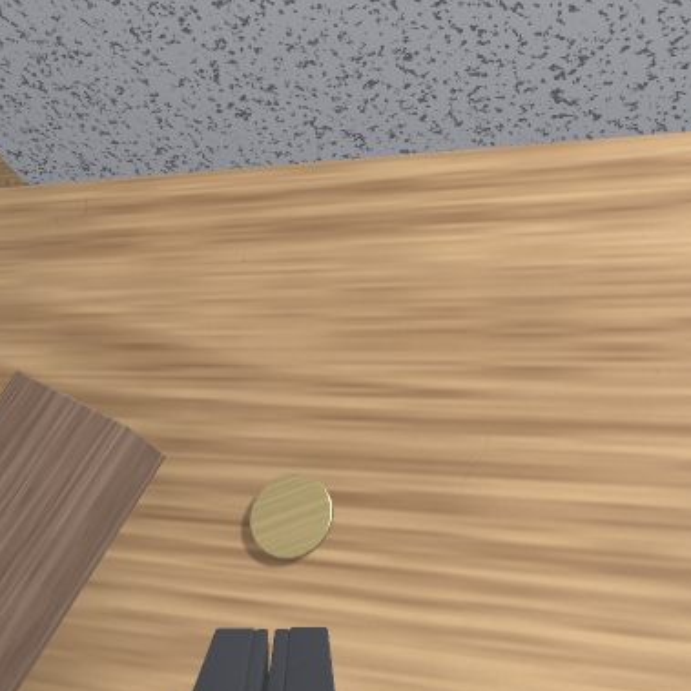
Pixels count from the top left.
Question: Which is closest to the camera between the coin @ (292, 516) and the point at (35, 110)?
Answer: the coin @ (292, 516)

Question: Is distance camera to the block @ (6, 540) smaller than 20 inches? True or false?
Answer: true

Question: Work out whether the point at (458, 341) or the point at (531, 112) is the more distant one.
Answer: the point at (531, 112)

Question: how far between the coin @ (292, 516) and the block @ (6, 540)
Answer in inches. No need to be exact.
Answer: approx. 3 inches

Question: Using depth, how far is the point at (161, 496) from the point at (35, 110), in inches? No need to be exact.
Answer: approx. 26 inches

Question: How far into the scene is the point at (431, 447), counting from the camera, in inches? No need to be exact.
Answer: approx. 9 inches

